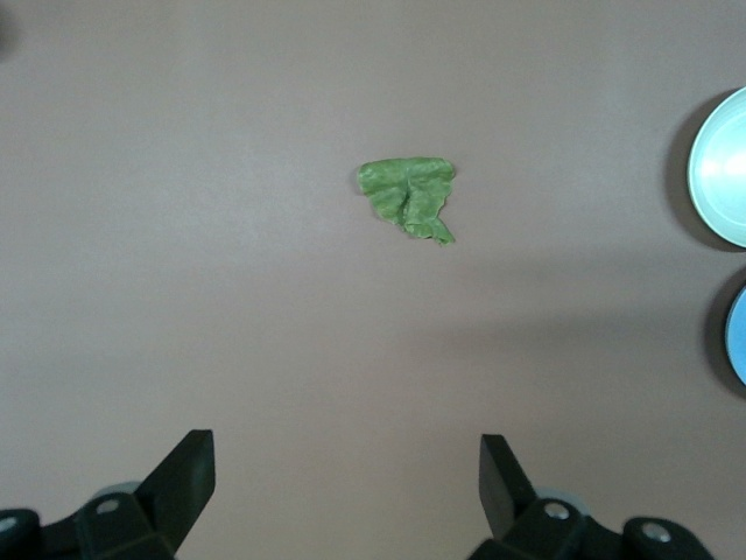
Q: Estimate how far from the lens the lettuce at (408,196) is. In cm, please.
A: approximately 56.7cm
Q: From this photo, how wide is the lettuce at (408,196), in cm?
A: approximately 9.8cm
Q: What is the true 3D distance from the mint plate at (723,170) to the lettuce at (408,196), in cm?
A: approximately 38.4cm
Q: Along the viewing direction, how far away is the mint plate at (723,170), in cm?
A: approximately 54.5cm
